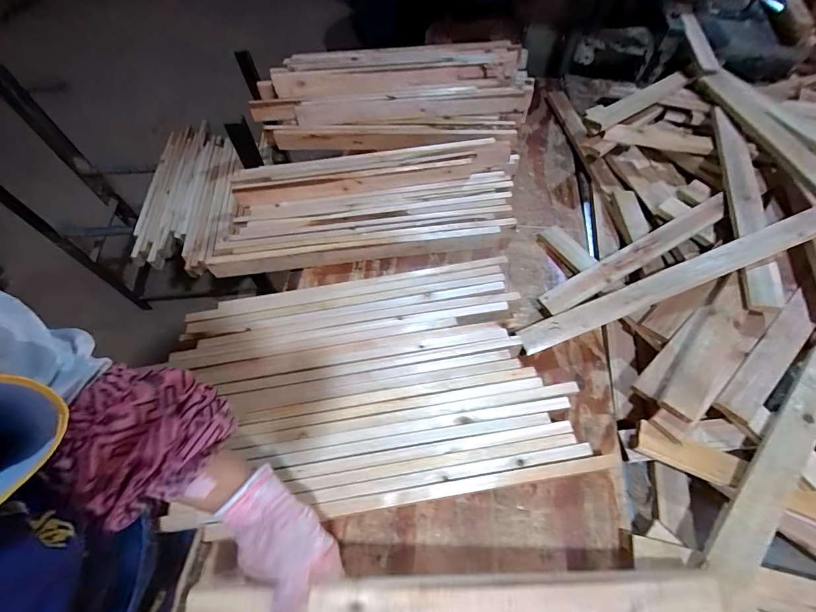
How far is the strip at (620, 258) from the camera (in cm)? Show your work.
Edge pixels: (543, 309), (723, 201)
True size ~ 34.6 cm
Apparent size = sqrt((723 - 543)**2 + (309 - 201)**2) = 210 px
Focal length ~ 370 px
Distance = focal length * true size / apparent size = 370 * 34.6 / 210 = 61.0 cm
